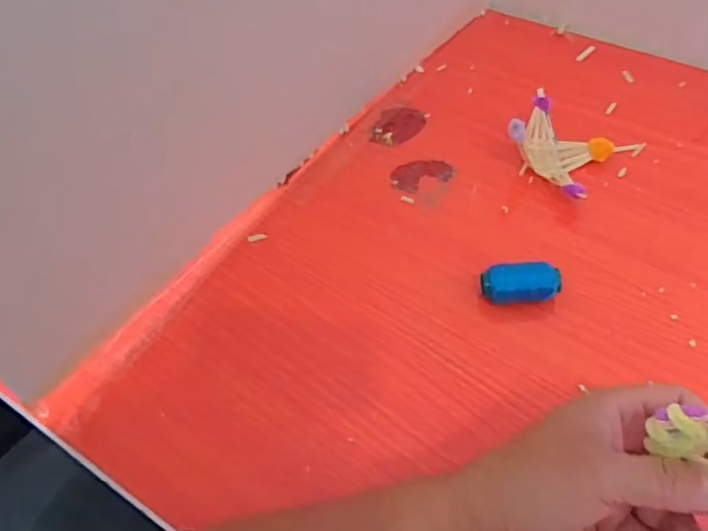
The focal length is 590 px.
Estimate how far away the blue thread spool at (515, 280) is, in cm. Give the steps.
Edge pixels: (479, 285), (561, 281)
Physical span ≈ 5.8 cm
Span in the image = sqrt((561 - 479)^2 + (285 - 281)^2) = 82 px
Depth = focal length * physical span / span in the image = 590 * 5.8 / 82 = 41.7 cm
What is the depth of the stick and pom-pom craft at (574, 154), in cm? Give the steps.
Edge pixels: (536, 91), (642, 149)
Physical span ≈ 10.5 cm
Span in the image = sqrt((642 - 536)^2 + (149 - 91)^2) = 121 px
Depth = focal length * physical span / span in the image = 590 * 10.5 / 121 = 51.2 cm
